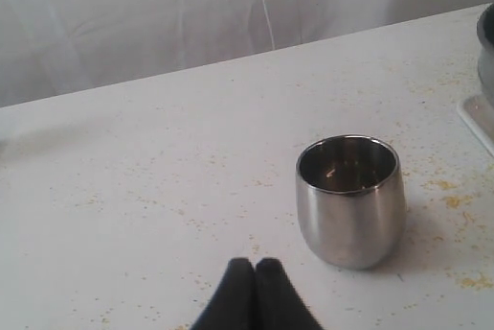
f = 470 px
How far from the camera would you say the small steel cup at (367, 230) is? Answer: Approximately 294 mm
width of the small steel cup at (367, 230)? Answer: Approximately 68 mm
